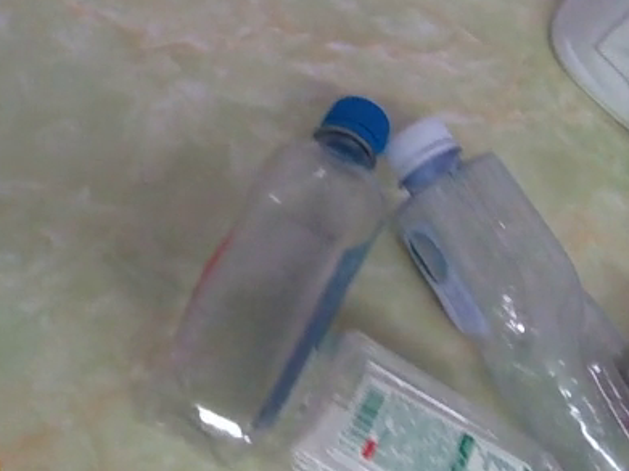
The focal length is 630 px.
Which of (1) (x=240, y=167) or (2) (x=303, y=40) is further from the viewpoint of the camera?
(2) (x=303, y=40)

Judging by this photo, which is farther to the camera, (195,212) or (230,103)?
(230,103)

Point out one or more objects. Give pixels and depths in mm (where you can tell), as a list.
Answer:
- white-capped bottle [501, 291]: 259 mm
- clear blue-capped bottle [275, 291]
- flattened green-labelled bottle [436, 460]: 209 mm

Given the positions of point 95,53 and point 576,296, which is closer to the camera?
point 576,296

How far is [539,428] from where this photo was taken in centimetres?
25.8

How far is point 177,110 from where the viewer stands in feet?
0.982

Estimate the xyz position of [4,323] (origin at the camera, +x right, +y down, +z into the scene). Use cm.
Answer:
(-12.1, 3.5, 24.4)

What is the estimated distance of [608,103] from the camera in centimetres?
36.9

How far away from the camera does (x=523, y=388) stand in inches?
10.15

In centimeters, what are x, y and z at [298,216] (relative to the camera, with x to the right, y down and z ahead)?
(-0.6, -0.7, 23.6)

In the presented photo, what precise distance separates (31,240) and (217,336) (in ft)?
0.336

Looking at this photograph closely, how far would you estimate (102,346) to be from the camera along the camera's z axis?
0.251 metres

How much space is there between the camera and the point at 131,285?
26.3 centimetres

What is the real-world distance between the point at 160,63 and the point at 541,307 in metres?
0.207

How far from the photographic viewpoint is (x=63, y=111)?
0.283m

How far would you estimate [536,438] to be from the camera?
0.864ft

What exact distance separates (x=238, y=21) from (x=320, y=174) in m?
0.127

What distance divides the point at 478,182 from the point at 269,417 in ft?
0.433
